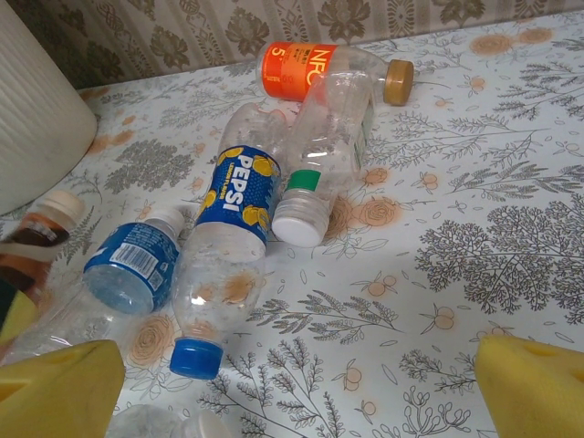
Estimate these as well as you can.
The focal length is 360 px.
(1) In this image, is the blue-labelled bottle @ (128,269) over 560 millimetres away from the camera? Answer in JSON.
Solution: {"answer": false}
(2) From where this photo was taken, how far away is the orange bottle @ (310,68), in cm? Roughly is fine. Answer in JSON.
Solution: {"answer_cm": 35}
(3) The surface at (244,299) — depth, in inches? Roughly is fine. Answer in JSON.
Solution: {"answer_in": 9}
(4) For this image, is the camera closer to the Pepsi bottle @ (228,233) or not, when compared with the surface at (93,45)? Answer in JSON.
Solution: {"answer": true}
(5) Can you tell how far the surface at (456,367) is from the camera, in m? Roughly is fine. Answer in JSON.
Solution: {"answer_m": 0.21}
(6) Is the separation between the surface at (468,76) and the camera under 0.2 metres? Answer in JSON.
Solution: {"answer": false}
